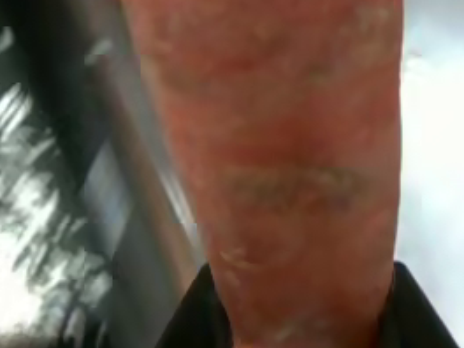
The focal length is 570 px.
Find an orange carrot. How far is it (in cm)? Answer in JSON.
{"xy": [257, 90], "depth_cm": 5.7}
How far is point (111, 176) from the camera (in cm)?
16.2
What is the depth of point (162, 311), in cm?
19.0
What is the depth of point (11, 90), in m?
0.151
